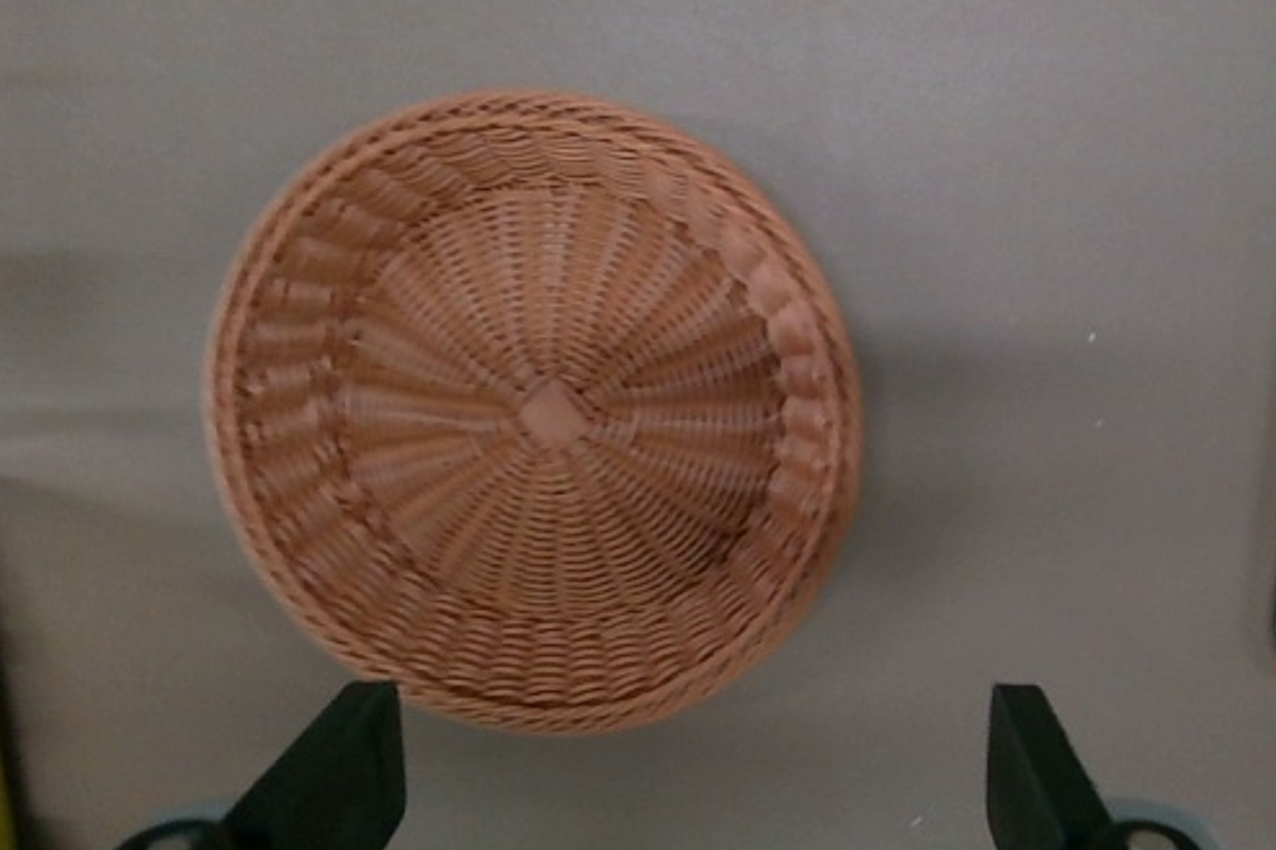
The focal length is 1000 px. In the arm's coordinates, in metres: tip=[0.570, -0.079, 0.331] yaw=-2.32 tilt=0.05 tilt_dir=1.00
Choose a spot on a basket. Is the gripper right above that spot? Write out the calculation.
Basket: pixel (336, 392)
Going straight down, the gripper lands at: (781, 377)
Error right in the image ≈ -0.217 m
Error up in the image ≈ -0.009 m
Image right, in the arm's axes = (cos(yaw), sin(yaw)) = (cos(-2.32), sin(-2.32)) = (-0.681, -0.732)
Image up, in the arm's axes = (-sin(yaw), cos(yaw)) = (0.732, -0.681)
Move = error right × image right + error up × image up = -0.217 × (-0.681, -0.732) + (-0.009) × (0.732, -0.681) = (0.141, 0.165) m
New position = tip + move = (0.570, -0.079) + (0.141, 0.165) = (0.711, 0.086) m
Distance to move = √(0.141² + 0.165²) = 0.217 m
Lined up (within 0.02 m)? 0.217 ≥ 0.02, so no
